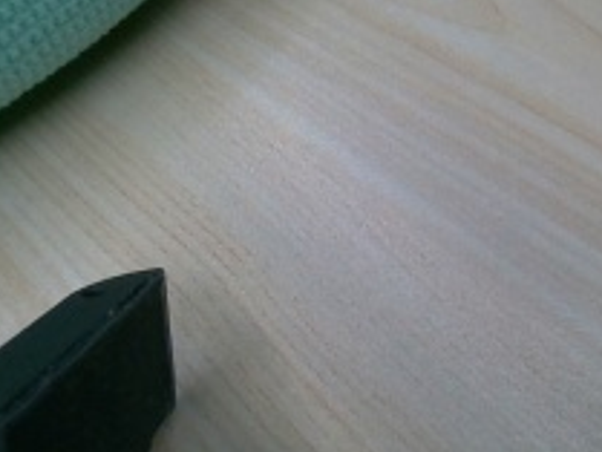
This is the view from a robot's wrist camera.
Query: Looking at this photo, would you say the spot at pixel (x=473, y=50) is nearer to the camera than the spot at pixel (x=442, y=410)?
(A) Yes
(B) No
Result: (B)
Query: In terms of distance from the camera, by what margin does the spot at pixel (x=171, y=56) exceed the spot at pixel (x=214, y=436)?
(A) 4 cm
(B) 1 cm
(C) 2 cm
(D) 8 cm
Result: (A)
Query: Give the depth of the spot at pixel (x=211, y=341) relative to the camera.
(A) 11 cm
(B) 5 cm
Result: (A)
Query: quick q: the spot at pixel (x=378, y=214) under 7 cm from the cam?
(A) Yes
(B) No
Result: (B)
